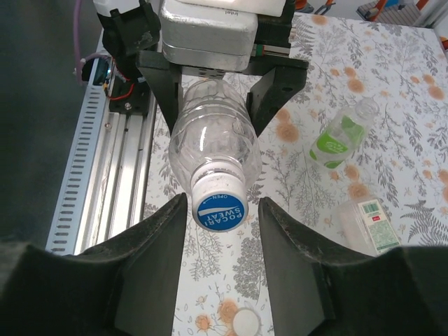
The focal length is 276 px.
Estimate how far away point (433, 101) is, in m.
0.628
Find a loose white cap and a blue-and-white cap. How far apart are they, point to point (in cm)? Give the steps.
Loose white cap: pixel (245, 322), depth ≈ 39.1 cm
Blue-and-white cap: pixel (218, 200), depth ≈ 13.6 cm
Difference in the image plane ≈ 21.0 cm
Depth difference = 39.1 - 13.6 = 25.5 cm
Straight-line distance = √(difference in the image plane² + depth difference²) = √(21.0² + 25.5²) = 33.0 cm
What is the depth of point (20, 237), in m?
0.401
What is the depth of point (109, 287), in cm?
5.1
